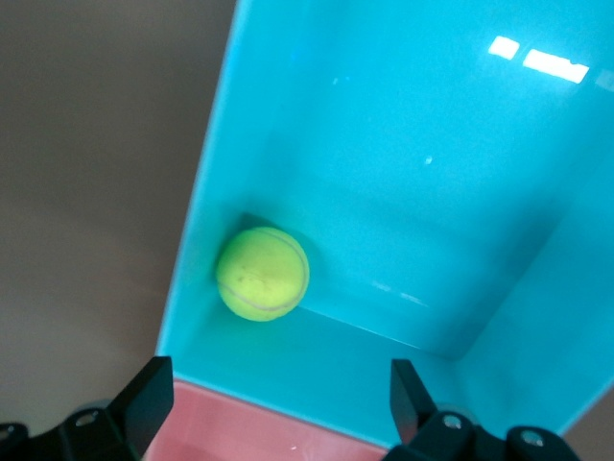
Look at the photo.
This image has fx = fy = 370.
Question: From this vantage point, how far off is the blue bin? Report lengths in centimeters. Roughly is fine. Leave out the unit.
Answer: 21

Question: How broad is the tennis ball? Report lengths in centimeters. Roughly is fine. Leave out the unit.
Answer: 6

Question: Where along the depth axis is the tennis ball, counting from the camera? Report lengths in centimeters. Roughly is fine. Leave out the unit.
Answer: 22

